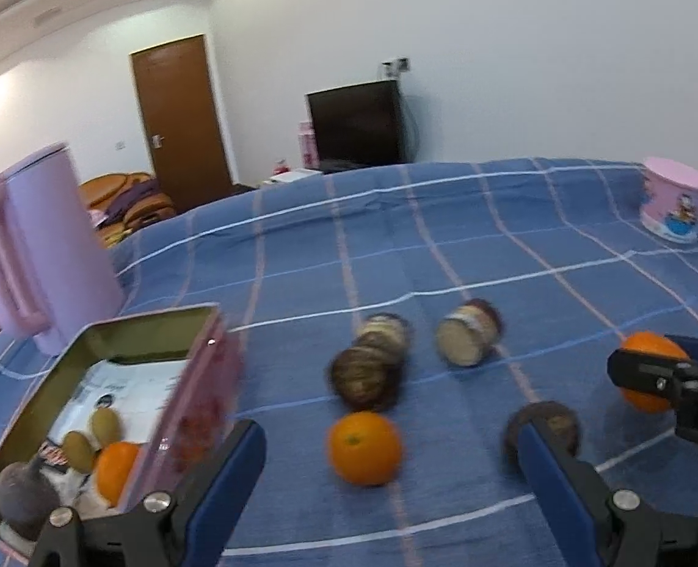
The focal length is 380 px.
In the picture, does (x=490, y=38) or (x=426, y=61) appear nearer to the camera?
(x=490, y=38)

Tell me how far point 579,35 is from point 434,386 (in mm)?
1234

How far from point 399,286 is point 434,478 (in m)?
0.183

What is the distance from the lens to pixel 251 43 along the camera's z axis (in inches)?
106.89

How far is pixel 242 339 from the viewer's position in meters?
0.285

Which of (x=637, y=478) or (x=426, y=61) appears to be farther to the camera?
(x=426, y=61)

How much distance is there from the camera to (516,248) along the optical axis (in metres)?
0.345

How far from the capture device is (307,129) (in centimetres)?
225.7

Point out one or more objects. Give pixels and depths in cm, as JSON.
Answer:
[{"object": "pink tin", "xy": [199, 396], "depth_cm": 19.1}]

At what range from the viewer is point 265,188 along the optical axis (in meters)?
0.450

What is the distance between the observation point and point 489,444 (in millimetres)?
165

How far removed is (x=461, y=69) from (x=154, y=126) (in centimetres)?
352.8

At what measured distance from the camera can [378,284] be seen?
12.70 inches

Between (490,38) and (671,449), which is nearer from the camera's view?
(671,449)

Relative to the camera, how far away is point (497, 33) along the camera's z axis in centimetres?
106.6

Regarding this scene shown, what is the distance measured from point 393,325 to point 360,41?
1.972 meters

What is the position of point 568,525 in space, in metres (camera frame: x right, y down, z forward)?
(0.048, 0.053, 0.059)

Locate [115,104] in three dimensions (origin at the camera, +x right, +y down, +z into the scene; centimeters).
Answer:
(-255.8, -199.1, 312.0)
